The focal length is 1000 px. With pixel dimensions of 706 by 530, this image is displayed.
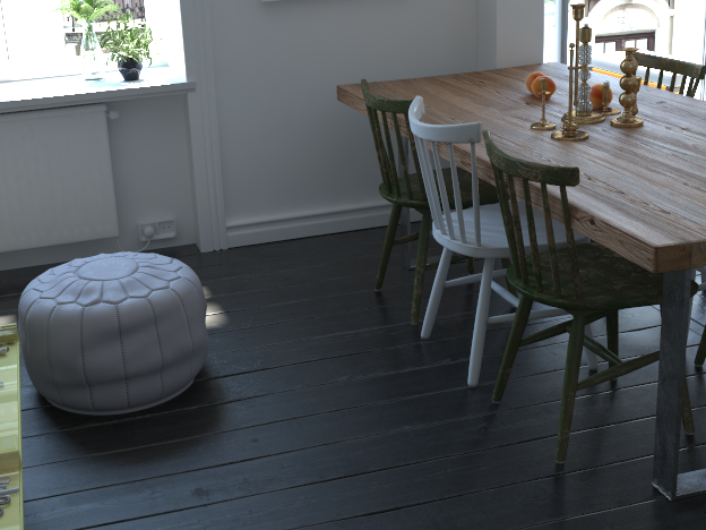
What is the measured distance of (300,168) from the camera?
4.45m

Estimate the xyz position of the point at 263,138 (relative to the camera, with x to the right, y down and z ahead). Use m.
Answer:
(-0.40, -0.56, 4.35)

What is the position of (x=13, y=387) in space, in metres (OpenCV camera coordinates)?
(-3.48, 1.26, 10.04)

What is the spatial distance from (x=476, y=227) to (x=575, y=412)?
61cm

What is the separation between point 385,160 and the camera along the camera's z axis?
3557 mm

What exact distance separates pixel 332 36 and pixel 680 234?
238cm

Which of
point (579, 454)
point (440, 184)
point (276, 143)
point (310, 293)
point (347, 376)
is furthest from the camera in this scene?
point (276, 143)

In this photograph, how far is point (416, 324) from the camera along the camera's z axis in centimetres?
361

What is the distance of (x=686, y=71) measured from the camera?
12.3ft

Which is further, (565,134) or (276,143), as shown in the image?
(276,143)

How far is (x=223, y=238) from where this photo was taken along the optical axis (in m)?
4.41

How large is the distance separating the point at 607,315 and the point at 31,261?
2.51 metres

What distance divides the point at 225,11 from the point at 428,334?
1.65 metres

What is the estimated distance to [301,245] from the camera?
4454 millimetres

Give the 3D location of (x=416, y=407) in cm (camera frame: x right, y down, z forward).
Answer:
(19, 42, 305)

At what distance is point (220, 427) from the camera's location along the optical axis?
2.96 metres

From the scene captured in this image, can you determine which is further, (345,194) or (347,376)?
(345,194)

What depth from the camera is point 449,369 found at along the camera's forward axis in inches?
129

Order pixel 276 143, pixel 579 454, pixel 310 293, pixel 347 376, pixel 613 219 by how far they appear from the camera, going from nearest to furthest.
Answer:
pixel 613 219
pixel 579 454
pixel 347 376
pixel 310 293
pixel 276 143

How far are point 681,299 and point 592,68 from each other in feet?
14.9

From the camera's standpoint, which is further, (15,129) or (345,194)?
(345,194)

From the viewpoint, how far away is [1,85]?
14.1ft

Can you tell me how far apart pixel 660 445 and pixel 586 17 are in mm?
12277
